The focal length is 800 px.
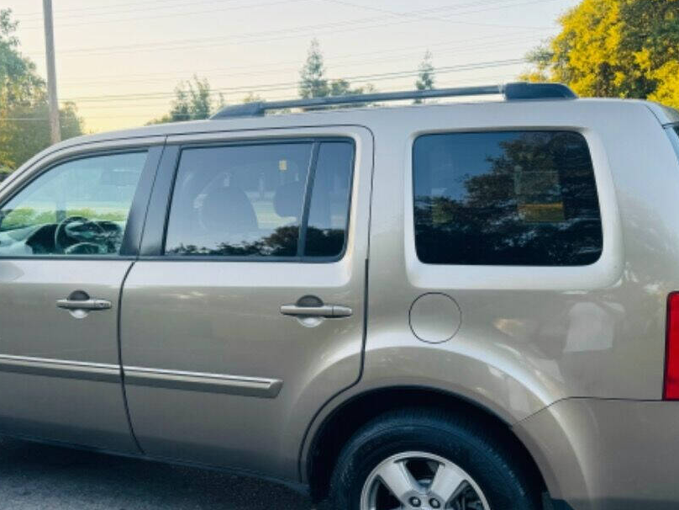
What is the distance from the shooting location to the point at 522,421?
8.90ft

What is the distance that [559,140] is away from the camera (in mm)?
2815

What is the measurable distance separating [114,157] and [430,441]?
195 centimetres

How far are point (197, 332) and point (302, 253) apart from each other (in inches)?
22.0

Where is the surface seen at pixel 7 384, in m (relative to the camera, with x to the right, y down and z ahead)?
(-1.58, 0.61, 3.73)

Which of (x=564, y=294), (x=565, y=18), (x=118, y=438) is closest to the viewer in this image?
(x=564, y=294)

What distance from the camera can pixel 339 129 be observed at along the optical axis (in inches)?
124

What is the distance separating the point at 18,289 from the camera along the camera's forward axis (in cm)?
366

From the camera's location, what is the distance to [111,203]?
3.66m

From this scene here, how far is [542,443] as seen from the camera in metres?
2.70

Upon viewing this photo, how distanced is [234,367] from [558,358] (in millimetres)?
1257

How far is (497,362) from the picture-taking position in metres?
2.75

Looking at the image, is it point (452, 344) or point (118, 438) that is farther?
point (118, 438)

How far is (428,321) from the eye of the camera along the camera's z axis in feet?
9.37

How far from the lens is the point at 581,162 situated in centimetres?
277

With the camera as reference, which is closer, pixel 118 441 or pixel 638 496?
pixel 638 496

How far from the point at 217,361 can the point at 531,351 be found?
1.25 meters

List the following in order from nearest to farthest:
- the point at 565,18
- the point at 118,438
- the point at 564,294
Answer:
the point at 564,294
the point at 118,438
the point at 565,18

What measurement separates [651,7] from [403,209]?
29.0 m

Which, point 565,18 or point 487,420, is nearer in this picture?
point 487,420

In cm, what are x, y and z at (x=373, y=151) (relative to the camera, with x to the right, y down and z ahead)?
(13, -39, 305)

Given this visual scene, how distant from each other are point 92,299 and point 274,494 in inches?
54.7

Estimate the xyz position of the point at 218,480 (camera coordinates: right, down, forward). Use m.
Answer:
(-0.64, 1.20, 4.20)
